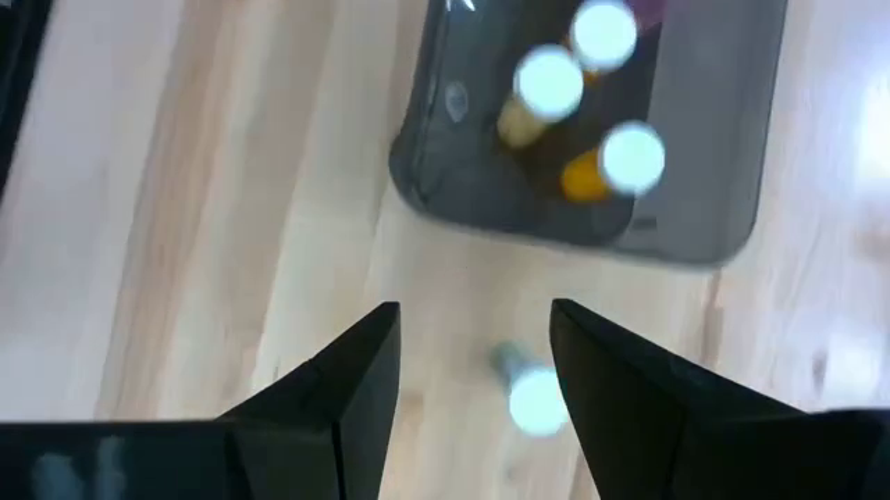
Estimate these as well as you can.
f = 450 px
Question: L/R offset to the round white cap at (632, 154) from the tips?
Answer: Right 2.6 in

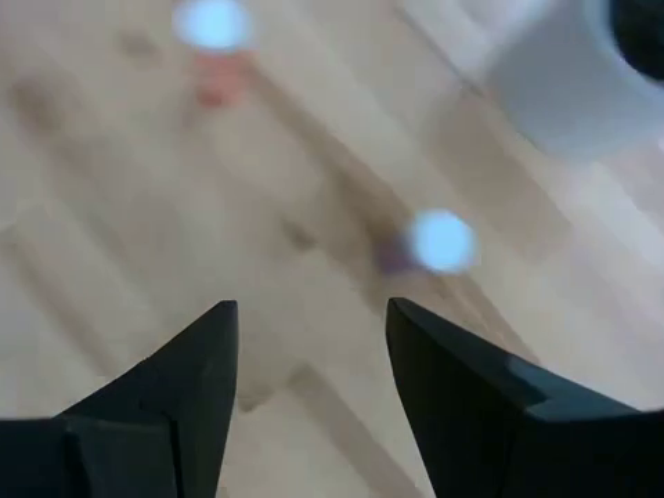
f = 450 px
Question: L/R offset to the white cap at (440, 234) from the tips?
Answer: Right 2.3 in

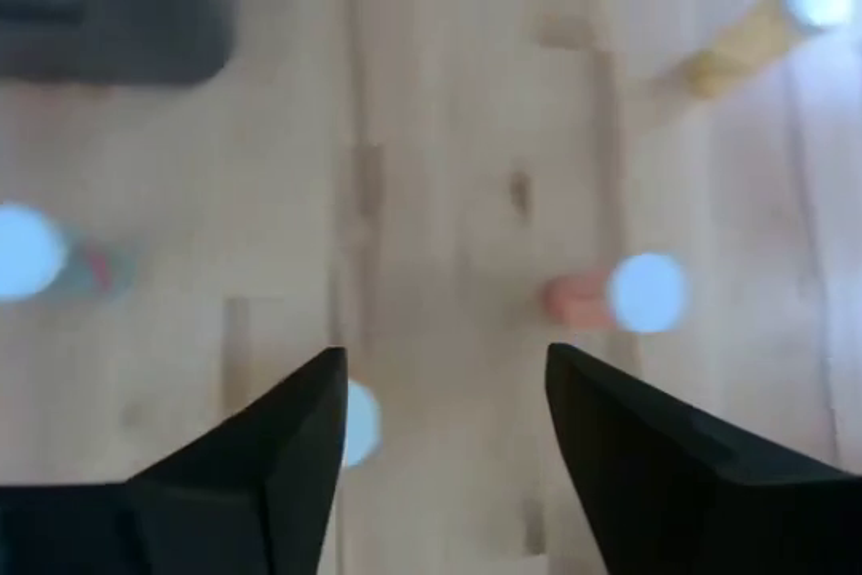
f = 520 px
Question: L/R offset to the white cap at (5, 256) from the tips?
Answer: Left 4.9 in

